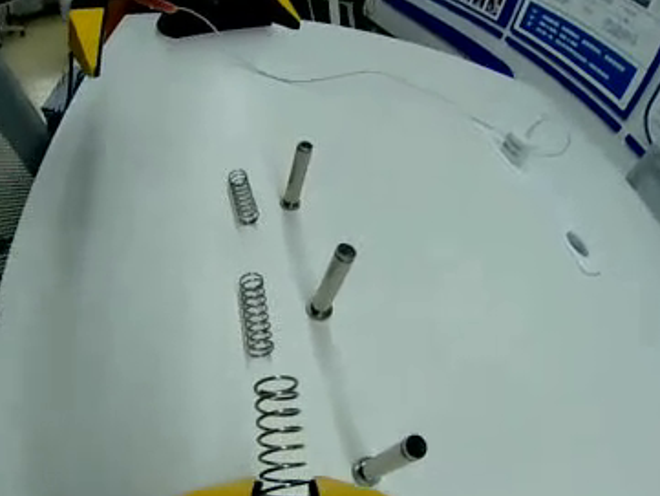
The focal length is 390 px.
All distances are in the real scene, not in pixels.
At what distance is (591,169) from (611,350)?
0.55 meters

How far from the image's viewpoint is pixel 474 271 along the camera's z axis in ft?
1.06

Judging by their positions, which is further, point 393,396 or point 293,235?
point 293,235

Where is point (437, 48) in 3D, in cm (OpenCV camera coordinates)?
(106.3, -193.0, 326.2)

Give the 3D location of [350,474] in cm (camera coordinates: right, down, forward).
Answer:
(1.3, 12.0, 18.1)

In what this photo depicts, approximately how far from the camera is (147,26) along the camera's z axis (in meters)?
0.58

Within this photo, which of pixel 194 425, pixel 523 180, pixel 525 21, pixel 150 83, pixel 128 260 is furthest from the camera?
pixel 525 21

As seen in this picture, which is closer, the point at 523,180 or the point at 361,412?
the point at 361,412

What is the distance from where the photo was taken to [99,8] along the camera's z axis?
0.16 m

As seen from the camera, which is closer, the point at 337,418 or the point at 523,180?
the point at 337,418

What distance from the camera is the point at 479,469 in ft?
0.66

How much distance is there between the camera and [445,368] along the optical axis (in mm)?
246

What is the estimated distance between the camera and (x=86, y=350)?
18.4 centimetres

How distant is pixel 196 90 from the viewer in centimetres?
41.9

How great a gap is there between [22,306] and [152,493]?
0.477ft

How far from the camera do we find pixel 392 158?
41.3cm

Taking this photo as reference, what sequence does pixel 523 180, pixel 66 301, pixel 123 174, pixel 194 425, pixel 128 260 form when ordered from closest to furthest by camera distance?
1. pixel 194 425
2. pixel 66 301
3. pixel 128 260
4. pixel 123 174
5. pixel 523 180

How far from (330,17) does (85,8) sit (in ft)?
7.69

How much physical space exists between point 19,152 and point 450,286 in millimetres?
422

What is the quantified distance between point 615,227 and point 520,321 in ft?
1.39

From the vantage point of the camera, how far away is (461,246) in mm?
343

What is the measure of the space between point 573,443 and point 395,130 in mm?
391

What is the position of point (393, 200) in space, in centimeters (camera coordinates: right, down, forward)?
(6.0, -4.5, 35.8)
